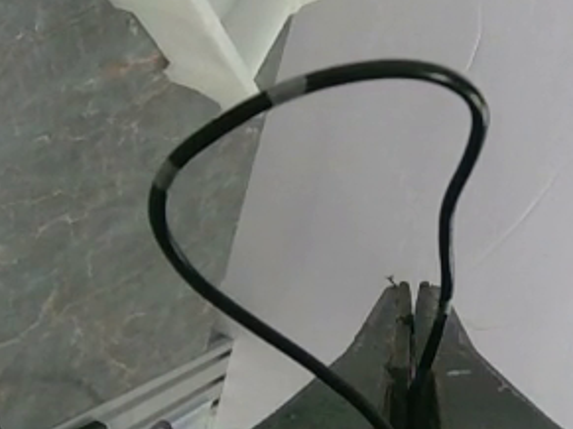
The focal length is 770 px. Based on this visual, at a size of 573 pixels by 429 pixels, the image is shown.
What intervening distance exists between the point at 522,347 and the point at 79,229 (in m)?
0.411

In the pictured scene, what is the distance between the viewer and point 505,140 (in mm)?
700

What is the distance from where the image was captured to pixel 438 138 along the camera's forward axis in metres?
0.728

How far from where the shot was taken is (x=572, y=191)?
0.678 metres

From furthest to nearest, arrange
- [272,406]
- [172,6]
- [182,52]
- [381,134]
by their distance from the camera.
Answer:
[272,406]
[381,134]
[182,52]
[172,6]

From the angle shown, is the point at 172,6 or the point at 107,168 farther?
the point at 107,168

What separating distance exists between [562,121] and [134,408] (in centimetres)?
46.3

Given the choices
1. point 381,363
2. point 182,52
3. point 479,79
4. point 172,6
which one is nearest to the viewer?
point 381,363

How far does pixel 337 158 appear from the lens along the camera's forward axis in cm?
77.3

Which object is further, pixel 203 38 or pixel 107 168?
pixel 107 168

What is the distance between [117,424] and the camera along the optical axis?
70.0cm

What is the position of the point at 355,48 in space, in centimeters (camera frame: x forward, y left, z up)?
(75.2, -6.8, 16.2)

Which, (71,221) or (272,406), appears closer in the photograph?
(71,221)

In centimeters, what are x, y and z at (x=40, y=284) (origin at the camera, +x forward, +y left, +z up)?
(54.9, 16.1, -4.6)

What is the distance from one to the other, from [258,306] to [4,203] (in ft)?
1.235

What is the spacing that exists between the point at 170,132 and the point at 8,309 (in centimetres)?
17.6

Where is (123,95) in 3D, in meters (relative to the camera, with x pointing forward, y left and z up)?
(0.554, 0.109, 0.082)

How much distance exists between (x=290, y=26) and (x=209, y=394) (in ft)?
1.301

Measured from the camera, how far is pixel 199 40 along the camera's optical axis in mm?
504

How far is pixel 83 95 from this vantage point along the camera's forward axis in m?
0.521

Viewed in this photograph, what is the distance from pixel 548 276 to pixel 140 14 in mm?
423

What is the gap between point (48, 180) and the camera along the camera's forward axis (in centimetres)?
52.0

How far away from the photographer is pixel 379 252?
766mm
